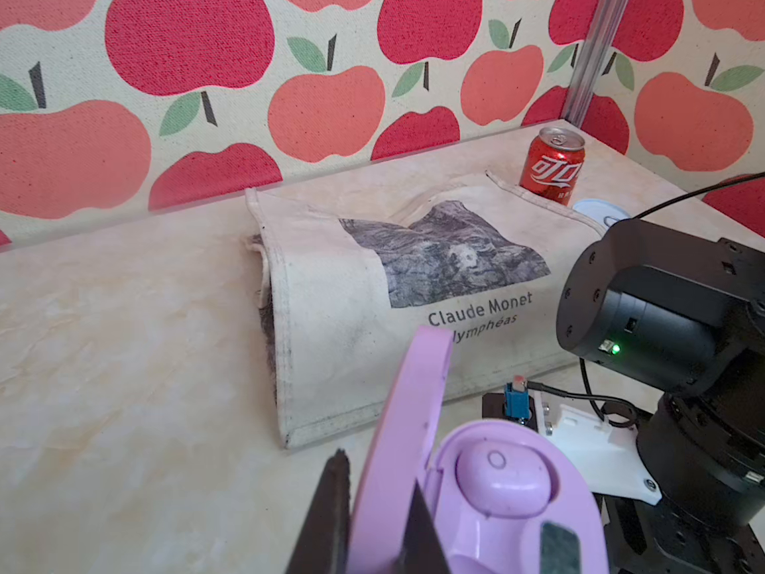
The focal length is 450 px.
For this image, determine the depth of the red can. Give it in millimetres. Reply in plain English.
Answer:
I'd estimate 529 millimeters.
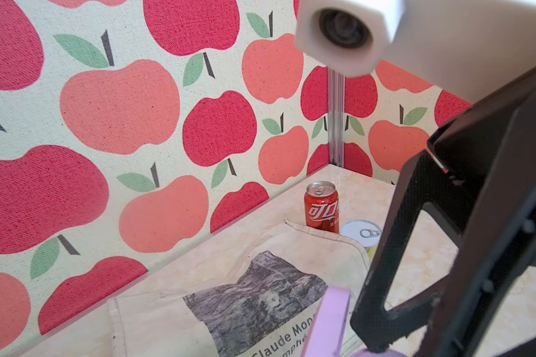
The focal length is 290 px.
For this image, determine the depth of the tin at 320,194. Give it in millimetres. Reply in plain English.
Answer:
I'd estimate 529 millimeters.
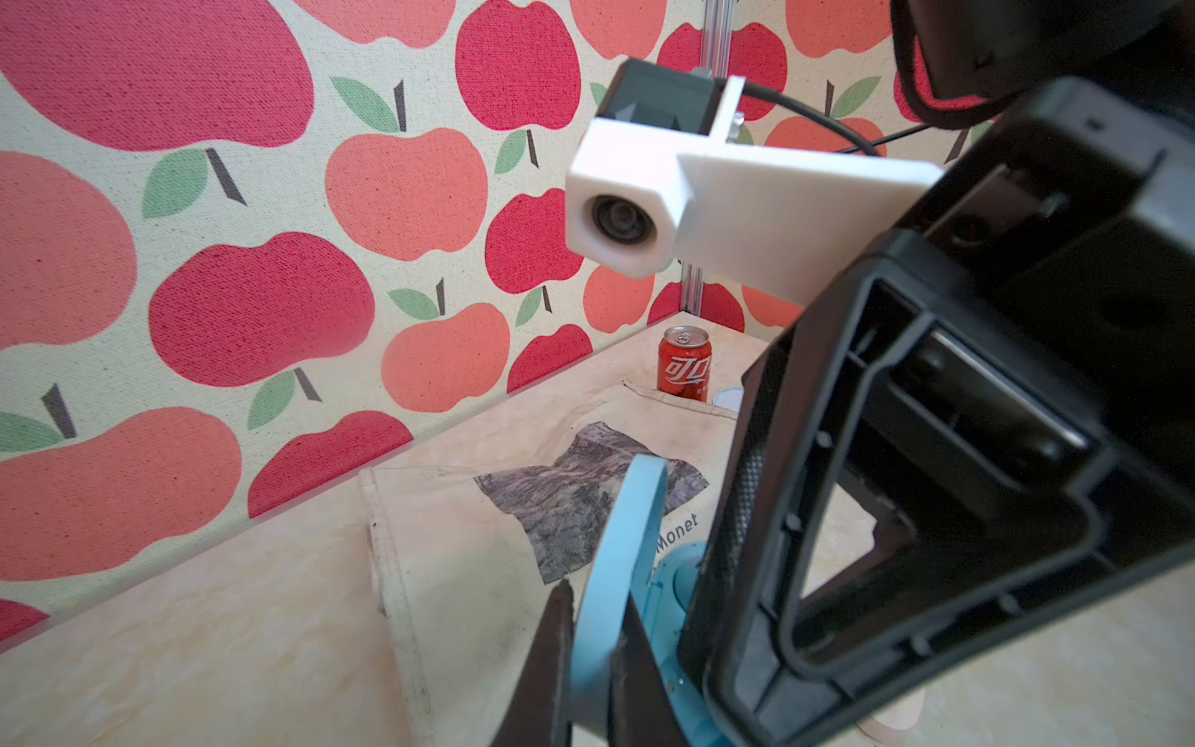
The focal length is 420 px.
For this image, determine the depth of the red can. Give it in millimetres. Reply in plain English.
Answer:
I'd estimate 492 millimeters.
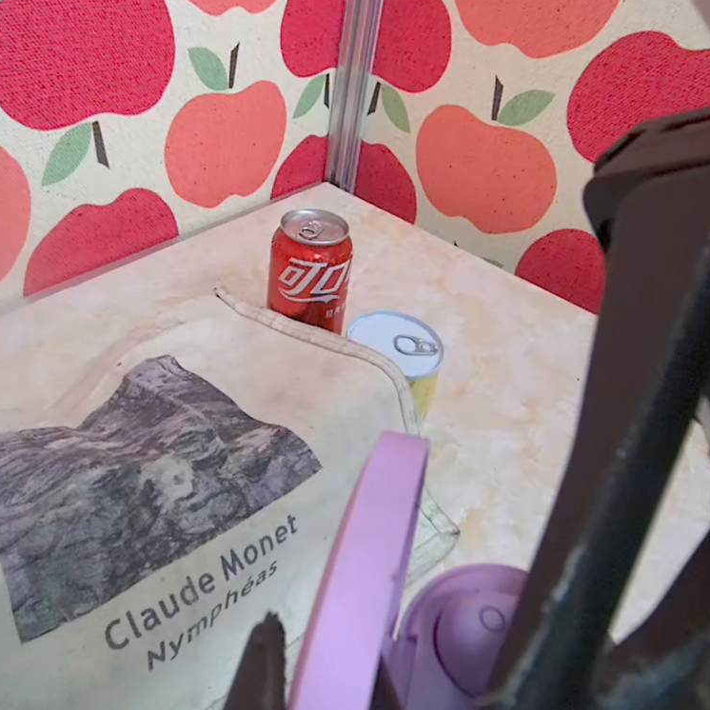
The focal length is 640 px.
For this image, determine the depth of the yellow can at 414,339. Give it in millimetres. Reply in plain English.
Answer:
I'd estimate 490 millimeters.
